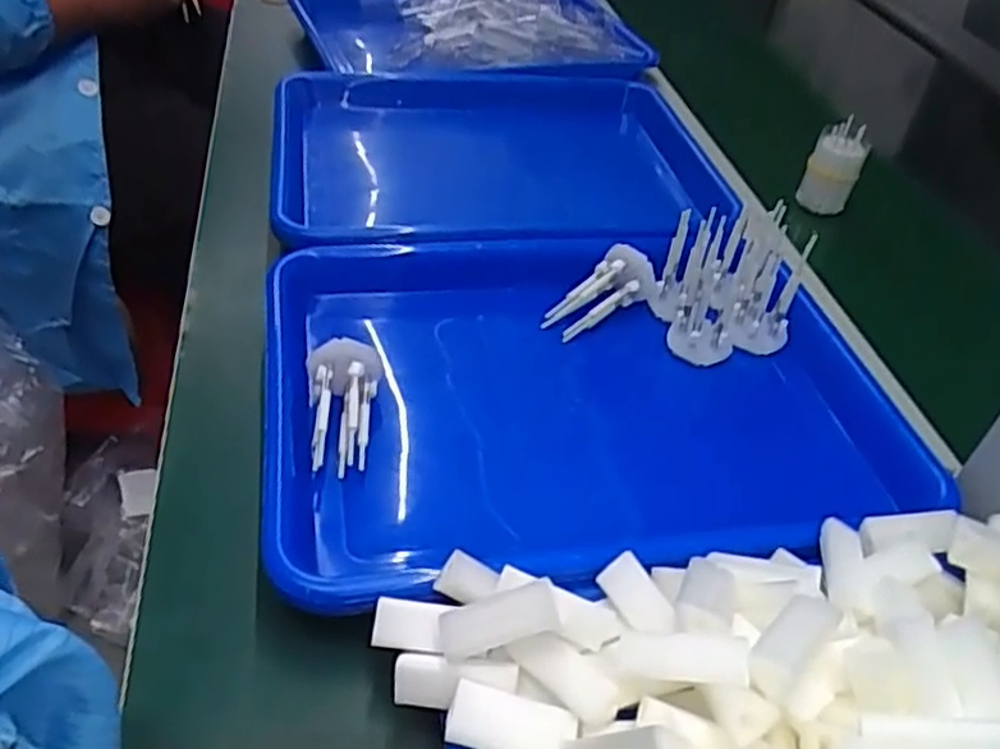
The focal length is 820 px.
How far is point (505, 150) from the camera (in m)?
0.616
